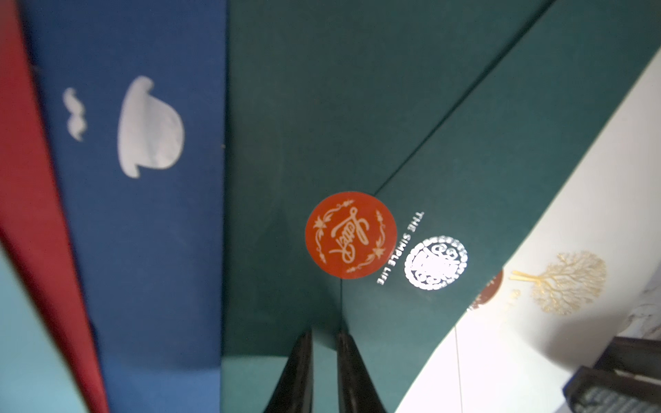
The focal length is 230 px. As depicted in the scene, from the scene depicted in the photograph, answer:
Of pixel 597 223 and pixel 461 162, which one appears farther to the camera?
pixel 597 223

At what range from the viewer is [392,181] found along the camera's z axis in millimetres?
76

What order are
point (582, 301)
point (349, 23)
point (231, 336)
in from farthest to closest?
point (582, 301), point (231, 336), point (349, 23)

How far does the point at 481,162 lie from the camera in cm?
7.8

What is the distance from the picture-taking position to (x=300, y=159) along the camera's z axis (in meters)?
0.069

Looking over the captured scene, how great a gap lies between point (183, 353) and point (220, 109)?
0.076 m

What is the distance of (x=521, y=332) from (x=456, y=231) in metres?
0.094

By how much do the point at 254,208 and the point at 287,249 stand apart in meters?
0.016

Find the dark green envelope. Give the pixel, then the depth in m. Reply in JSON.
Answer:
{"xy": [322, 107], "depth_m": 0.066}

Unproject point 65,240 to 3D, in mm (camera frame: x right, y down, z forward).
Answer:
(-70, 7, 61)

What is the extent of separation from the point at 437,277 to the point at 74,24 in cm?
12.3

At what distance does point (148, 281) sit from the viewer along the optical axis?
0.070 meters

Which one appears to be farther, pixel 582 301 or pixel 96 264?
pixel 582 301

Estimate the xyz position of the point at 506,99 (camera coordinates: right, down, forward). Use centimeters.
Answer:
(5.6, -3.3, 7.2)

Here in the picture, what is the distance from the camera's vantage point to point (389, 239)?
0.082 meters

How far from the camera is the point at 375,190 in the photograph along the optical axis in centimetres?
7.6

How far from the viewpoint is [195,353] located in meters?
0.081

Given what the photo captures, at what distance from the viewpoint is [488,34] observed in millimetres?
66
